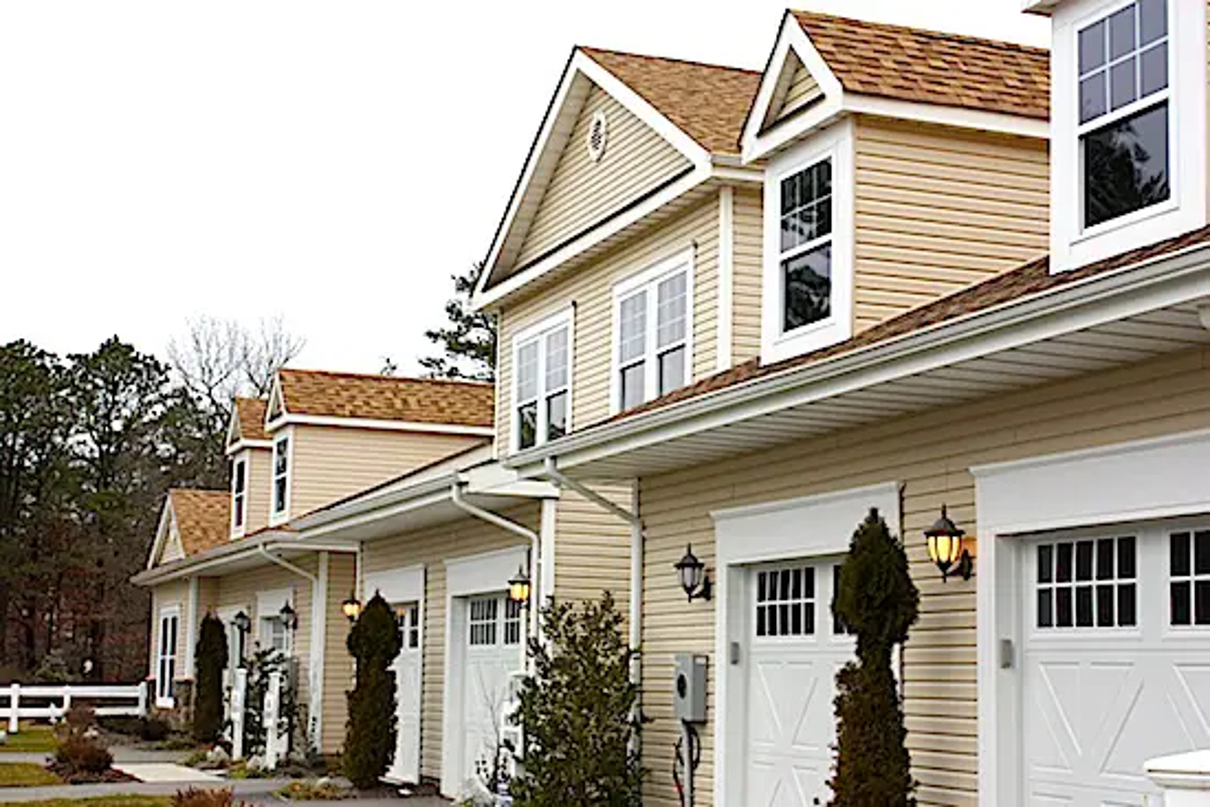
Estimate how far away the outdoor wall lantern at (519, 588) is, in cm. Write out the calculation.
Endpoints: (521, 566), (520, 605)
Real size ≈ 36.9 cm
Apparent size = √((521 − 520)² + (605 − 566)²) = 39 px
Focal length ≈ 1880 px
Distance = focal length × real size / apparent size = 1880 × 36.9 / 39 = 1778.8 cm
